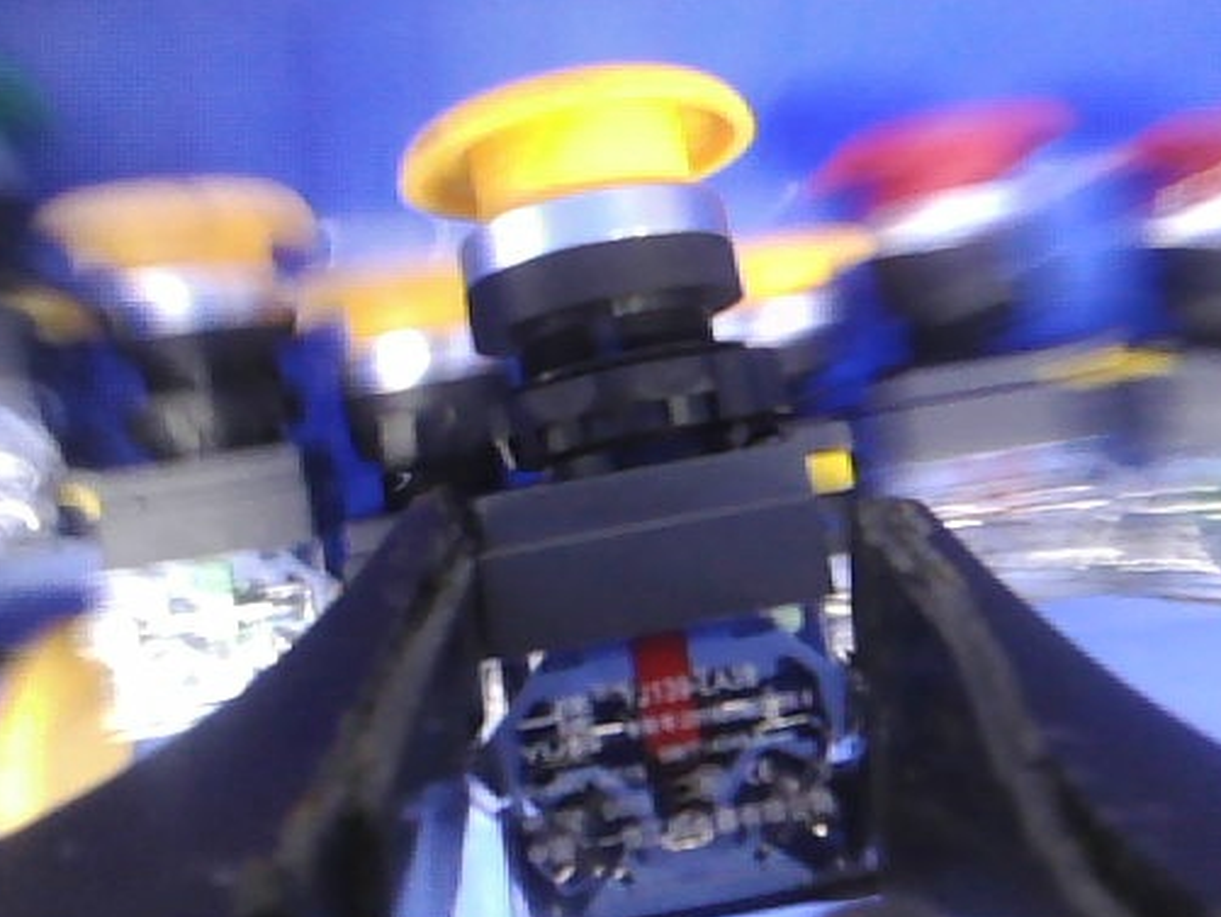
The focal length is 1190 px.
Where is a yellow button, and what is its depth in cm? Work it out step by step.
Pixel: (589, 127)
Edge pixels: (400, 170), (746, 102)
Size in pixels = √((746 - 400)² + (170 - 102)²) = 353 px
Actual size ≈ 3.5 cm
Distance from the camera = focal length · actual size / size in pixels = 1190 · 3.5 / 353 = 11.8 cm
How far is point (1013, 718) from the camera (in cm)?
7.7
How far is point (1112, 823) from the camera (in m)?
0.063
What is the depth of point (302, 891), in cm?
6.0
